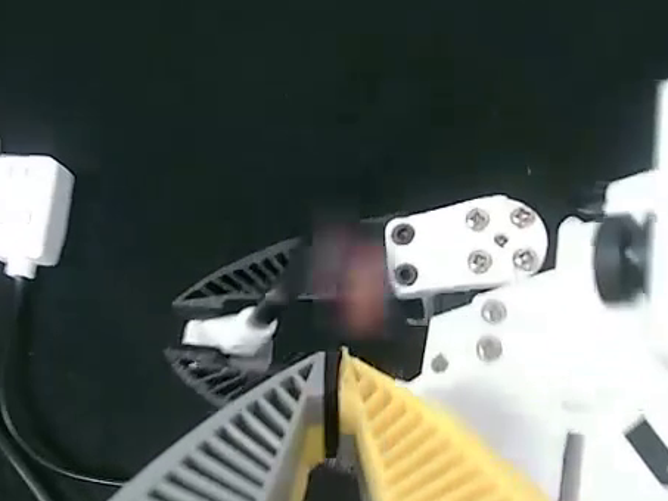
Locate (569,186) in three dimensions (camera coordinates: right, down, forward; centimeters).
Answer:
(12.7, -3.4, 35.6)

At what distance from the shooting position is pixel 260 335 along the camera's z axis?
196 mm

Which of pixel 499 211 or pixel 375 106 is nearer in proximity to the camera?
pixel 499 211

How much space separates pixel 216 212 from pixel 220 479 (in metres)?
0.269

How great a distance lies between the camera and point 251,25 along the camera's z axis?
15.45 inches

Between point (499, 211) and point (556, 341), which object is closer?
point (556, 341)

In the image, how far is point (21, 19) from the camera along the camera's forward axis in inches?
15.47

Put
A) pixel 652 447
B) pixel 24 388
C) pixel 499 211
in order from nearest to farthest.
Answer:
pixel 652 447
pixel 499 211
pixel 24 388

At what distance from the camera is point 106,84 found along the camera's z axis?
379 millimetres

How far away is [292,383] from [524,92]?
0.304m

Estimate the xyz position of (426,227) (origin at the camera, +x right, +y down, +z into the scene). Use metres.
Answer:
(0.025, -0.006, 0.177)

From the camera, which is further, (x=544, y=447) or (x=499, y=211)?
(x=499, y=211)

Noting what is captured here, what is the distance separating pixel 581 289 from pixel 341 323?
71mm

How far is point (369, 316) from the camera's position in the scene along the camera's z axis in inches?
7.38

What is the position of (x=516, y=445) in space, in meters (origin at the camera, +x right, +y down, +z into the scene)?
(0.039, 0.042, 0.143)

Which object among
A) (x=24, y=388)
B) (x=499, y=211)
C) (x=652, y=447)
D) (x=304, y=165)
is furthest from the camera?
(x=304, y=165)

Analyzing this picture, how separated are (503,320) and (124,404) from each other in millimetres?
225

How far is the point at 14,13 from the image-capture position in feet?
1.293

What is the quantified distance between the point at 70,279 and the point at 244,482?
0.904ft

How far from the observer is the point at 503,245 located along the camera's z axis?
16.8cm

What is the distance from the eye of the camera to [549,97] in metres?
0.374

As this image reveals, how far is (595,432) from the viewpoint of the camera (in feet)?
0.447

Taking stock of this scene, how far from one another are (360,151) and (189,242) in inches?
4.07
